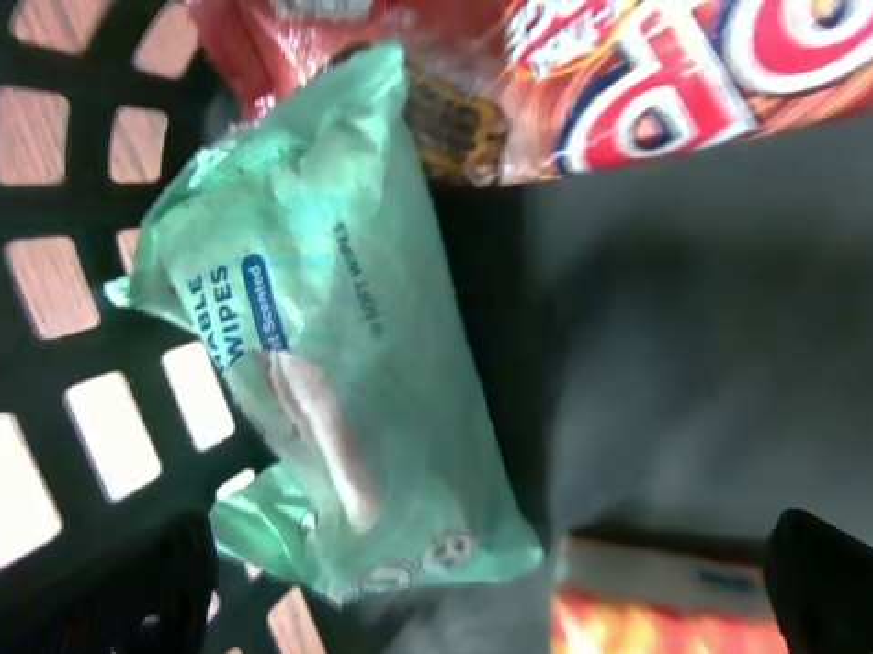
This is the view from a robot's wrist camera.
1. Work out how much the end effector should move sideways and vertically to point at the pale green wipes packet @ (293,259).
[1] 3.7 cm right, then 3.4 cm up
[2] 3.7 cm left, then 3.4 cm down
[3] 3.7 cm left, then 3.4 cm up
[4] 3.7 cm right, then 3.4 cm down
[3] 3.7 cm left, then 3.4 cm up
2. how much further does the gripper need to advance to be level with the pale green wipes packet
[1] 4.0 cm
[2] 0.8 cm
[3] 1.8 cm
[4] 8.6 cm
[1] 4.0 cm
